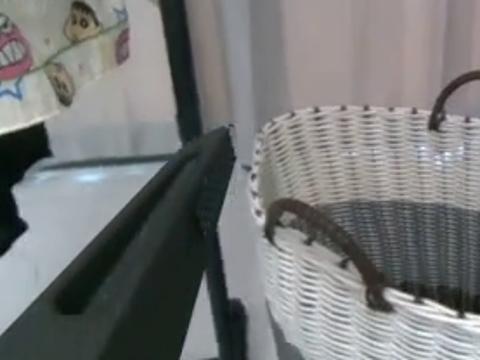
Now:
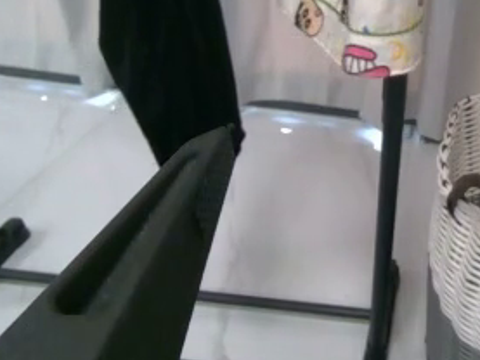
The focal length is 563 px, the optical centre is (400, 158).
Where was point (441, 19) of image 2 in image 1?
[237, 45]
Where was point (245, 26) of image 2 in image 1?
hidden
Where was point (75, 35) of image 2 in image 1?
out of view
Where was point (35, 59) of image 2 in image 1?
out of view
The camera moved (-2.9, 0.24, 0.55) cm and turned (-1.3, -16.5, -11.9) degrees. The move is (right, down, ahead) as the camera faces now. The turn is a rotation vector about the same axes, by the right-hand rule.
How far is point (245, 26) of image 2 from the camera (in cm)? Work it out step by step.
Same point in image 1: hidden, so can't triangulate
Depth by eye: about 144.3 cm
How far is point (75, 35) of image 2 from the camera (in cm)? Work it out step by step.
Same point in image 1: out of view, so can't triangulate
Depth by eye: about 145.0 cm
